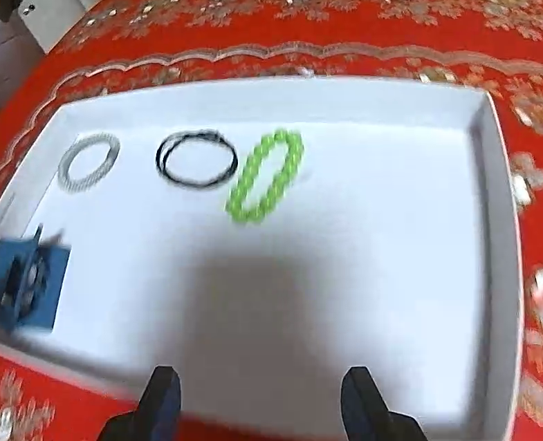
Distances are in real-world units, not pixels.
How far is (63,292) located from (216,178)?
0.13 m

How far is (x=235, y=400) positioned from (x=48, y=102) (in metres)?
0.39

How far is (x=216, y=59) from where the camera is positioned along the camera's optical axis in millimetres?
377

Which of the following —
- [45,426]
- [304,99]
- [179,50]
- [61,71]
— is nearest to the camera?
[45,426]

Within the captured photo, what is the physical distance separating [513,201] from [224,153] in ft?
0.61

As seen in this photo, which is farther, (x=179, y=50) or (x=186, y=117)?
(x=179, y=50)

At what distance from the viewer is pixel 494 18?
34.4 cm

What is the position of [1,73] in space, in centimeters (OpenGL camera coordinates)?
(-66.2, 38.9, -86.6)

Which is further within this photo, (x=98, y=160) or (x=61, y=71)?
(x=61, y=71)

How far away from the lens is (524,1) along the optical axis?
35.8 centimetres

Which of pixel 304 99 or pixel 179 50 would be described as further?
pixel 179 50

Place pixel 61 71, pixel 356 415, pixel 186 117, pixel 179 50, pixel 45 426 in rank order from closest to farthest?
pixel 356 415 → pixel 45 426 → pixel 186 117 → pixel 179 50 → pixel 61 71

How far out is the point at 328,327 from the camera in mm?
206

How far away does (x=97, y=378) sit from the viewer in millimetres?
216

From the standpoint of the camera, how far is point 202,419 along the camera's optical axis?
0.19 meters

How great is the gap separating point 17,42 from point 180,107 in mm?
799

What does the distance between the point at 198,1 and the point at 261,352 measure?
0.44m

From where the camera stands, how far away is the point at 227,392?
19.8 centimetres

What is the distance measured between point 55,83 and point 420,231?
1.413 feet

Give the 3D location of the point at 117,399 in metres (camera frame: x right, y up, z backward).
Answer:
(-0.084, -0.097, -0.208)

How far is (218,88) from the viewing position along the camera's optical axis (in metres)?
0.29

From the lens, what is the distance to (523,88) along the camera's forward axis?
0.919 feet

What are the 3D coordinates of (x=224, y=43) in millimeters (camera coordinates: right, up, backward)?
(-44, 173, -389)
